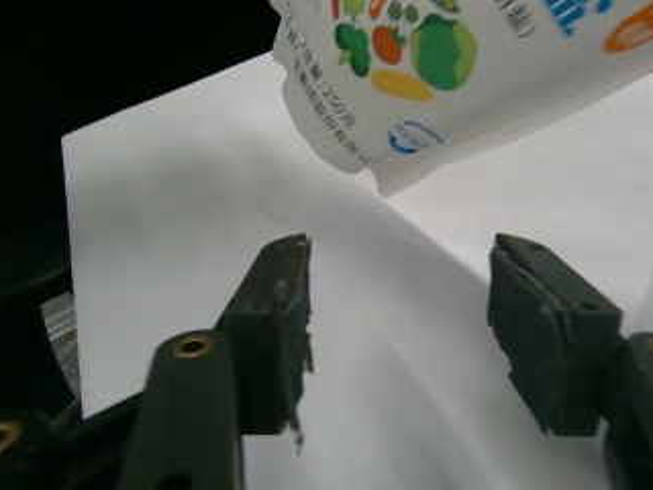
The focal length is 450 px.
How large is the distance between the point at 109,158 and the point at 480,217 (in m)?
0.279

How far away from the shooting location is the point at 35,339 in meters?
0.361

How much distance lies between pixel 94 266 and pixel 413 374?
18.8cm

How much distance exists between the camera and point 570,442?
129mm

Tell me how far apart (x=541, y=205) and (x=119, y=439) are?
0.623 feet

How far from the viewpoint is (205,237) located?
9.75 inches

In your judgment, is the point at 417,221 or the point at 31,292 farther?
the point at 31,292

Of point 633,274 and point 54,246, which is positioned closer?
point 633,274

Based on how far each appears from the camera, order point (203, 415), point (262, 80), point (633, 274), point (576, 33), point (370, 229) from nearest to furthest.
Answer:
point (203, 415) < point (576, 33) < point (633, 274) < point (370, 229) < point (262, 80)

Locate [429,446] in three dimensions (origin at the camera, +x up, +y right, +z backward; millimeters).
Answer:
(-65, 33, -140)

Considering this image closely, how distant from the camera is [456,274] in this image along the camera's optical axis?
0.185 m

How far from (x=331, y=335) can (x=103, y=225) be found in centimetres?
17.9

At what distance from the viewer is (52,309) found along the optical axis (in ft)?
1.180

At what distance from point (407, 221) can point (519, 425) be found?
10.7cm

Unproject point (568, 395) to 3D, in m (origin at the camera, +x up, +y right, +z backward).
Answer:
(-0.023, 0.037, -0.065)

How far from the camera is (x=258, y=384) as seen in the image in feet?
0.256

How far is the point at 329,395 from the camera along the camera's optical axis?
162mm

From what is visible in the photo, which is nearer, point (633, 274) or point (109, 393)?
point (633, 274)

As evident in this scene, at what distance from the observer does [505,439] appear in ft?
0.443

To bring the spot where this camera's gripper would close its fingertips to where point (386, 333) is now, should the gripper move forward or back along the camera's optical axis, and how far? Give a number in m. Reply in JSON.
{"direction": "forward", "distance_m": 0.063}

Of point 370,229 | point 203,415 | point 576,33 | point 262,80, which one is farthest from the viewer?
point 262,80

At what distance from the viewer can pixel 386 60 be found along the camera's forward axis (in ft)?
0.414

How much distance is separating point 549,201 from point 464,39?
118mm

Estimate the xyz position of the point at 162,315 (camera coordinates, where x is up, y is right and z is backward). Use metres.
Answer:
(-0.033, -0.076, -0.214)

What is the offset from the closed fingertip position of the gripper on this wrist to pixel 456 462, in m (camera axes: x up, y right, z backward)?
(-0.061, 0.022, -0.023)

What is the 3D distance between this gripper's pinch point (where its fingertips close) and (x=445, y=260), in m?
0.087

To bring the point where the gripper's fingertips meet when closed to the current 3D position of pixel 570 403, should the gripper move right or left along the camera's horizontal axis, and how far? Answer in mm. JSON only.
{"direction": "right", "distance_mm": 19}
